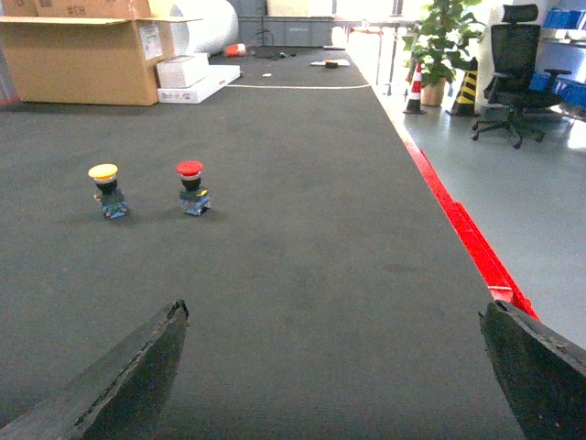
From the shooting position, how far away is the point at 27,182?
2.263 ft

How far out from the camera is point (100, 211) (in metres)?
0.59

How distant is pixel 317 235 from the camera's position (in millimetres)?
544

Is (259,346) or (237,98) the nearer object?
(259,346)

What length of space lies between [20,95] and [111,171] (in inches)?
39.52

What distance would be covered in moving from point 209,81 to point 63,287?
1.10 m

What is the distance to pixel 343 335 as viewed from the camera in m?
0.38

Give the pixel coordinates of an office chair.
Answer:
(508, 64)

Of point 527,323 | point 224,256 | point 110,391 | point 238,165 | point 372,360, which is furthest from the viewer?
point 238,165

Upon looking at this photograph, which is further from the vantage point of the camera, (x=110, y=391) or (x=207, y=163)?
(x=207, y=163)

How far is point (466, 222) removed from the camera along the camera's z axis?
58.5 cm

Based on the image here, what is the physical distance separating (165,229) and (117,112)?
0.78 m

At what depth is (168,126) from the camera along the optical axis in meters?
1.01

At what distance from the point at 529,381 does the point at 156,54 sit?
54.17 inches

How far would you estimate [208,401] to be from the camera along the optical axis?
1.066ft

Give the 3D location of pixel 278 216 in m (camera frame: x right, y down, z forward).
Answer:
(-0.032, -0.017, 0.588)

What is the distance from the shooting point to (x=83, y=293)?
0.43m

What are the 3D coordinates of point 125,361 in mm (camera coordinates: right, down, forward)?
(-35, 27, 75)
